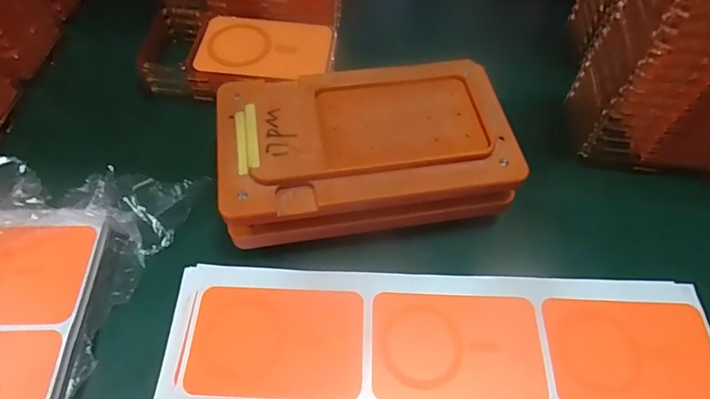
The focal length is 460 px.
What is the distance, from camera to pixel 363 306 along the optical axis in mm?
311

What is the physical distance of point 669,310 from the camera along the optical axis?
31.5 cm

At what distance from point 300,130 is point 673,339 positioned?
285mm

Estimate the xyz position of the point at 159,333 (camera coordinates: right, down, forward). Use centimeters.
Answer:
(-12.9, 8.8, 30.0)

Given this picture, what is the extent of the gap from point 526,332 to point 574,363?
0.034 meters

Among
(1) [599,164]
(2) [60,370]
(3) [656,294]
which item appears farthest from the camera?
(1) [599,164]

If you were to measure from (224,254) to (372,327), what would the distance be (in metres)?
0.119

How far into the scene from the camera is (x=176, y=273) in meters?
0.320

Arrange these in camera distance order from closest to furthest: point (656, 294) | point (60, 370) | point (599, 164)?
point (60, 370)
point (656, 294)
point (599, 164)

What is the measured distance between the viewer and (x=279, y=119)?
30.8 cm

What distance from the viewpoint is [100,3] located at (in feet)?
1.657

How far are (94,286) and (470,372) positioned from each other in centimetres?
25.4

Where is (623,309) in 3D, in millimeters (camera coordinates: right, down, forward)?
(184, 75, 313)

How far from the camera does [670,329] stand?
307mm

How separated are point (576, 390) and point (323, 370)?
160 millimetres

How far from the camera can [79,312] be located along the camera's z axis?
29.4 cm

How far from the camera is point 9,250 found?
1.011 ft

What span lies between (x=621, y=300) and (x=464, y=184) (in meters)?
0.140

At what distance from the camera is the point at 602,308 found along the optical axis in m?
0.313

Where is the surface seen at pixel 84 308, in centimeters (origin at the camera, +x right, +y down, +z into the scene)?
(-17.6, 7.1, 29.8)

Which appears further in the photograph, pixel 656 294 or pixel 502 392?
pixel 656 294

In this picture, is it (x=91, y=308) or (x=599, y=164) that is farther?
(x=599, y=164)

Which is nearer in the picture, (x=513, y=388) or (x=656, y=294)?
(x=513, y=388)
